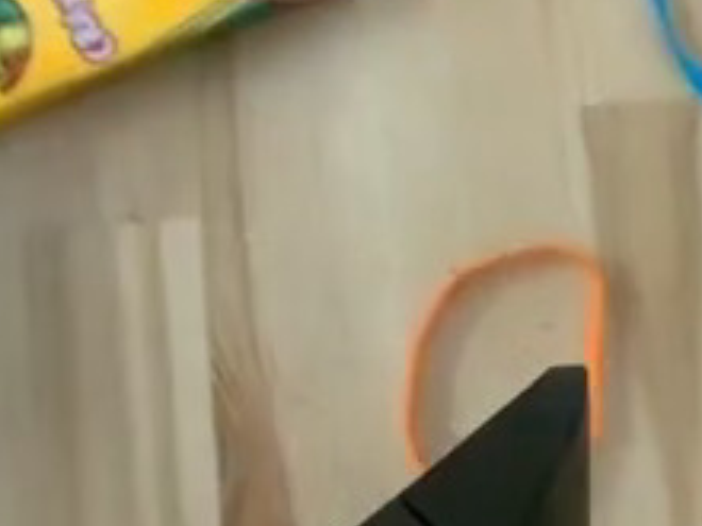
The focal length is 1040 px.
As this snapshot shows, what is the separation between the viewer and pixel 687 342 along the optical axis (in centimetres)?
24.5

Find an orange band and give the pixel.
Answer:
(499, 339)

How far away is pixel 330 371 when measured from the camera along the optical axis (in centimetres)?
25.3

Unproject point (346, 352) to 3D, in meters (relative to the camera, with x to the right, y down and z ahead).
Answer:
(0.000, 0.021, 0.253)

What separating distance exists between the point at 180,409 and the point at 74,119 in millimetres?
75

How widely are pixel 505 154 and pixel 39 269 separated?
112 millimetres

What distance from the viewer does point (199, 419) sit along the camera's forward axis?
25.3 centimetres

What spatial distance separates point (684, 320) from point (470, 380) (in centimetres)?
5.5

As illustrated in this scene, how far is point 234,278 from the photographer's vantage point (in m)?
0.259

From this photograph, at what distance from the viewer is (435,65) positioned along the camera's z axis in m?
0.265

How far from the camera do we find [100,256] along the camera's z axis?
26.3 cm

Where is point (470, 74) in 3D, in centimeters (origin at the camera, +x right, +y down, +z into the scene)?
(3.1, -4.8, 26.4)

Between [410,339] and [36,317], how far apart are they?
0.278 feet

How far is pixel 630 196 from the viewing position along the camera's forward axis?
0.253 m

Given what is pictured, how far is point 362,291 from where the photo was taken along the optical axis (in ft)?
0.838
